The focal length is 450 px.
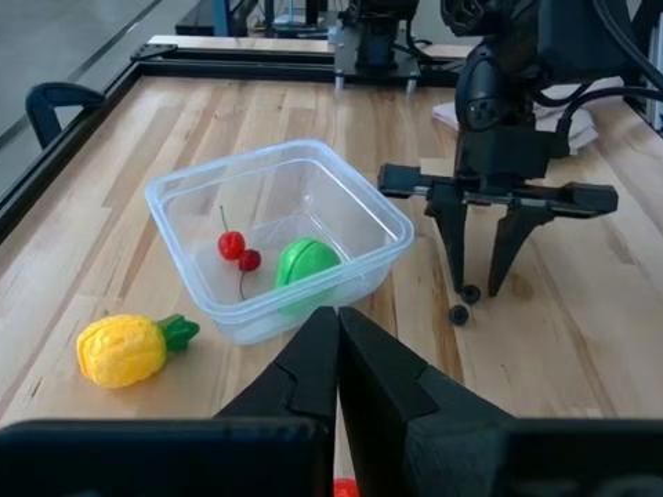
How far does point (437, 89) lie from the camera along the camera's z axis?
0.682 metres

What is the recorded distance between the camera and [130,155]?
0.517m

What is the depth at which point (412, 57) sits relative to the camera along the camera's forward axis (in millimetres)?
691

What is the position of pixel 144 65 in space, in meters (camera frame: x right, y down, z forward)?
(-0.294, -0.287, 0.683)

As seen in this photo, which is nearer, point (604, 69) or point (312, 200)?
point (604, 69)

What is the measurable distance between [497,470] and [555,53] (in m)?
0.311

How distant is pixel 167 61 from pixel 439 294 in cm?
57.5

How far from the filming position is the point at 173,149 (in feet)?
1.736

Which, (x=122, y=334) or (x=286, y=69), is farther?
(x=286, y=69)

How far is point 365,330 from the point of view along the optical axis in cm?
9.1

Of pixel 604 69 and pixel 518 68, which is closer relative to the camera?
pixel 604 69

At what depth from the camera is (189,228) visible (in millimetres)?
425

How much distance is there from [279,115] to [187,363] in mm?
391

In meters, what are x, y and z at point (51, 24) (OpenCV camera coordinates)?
(-2.439, -1.958, 3.730)

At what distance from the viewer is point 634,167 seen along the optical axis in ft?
1.768

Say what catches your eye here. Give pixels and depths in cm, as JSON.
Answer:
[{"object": "green fruit", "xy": [310, 260], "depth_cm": 33.9}]

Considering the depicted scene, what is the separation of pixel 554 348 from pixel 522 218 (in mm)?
100

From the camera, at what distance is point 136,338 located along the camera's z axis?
0.285 m
